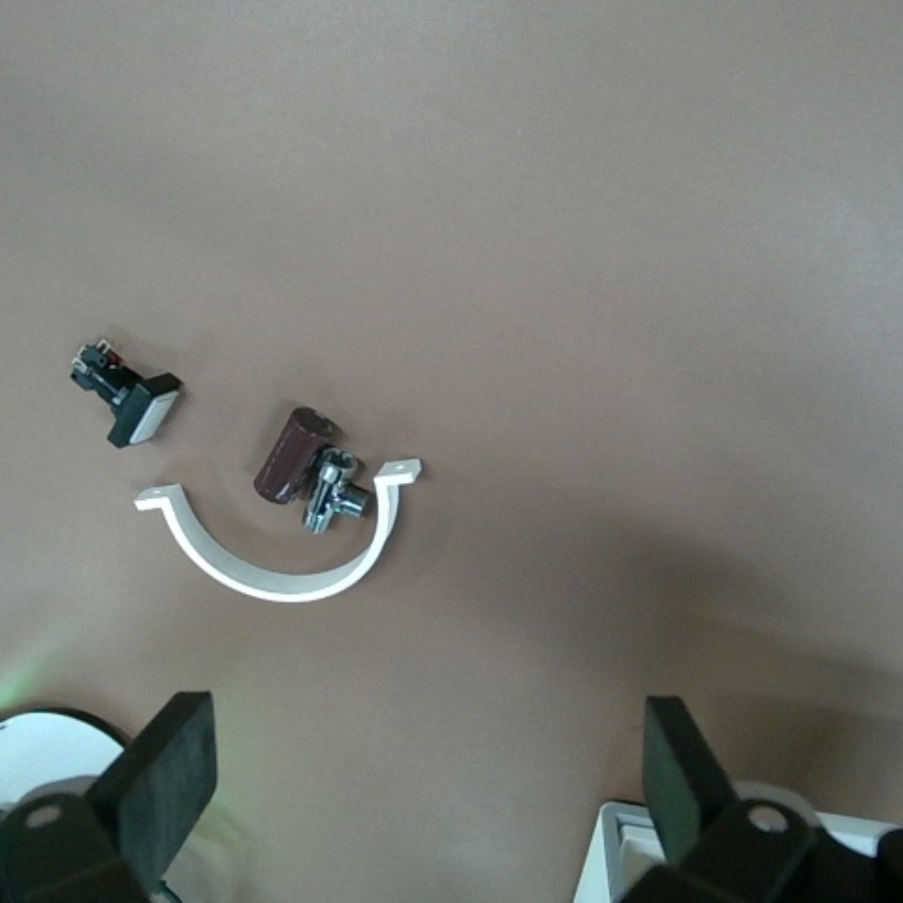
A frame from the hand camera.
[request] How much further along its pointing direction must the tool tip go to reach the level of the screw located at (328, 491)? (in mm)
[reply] 319mm.
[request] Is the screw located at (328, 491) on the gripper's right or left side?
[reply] Left.
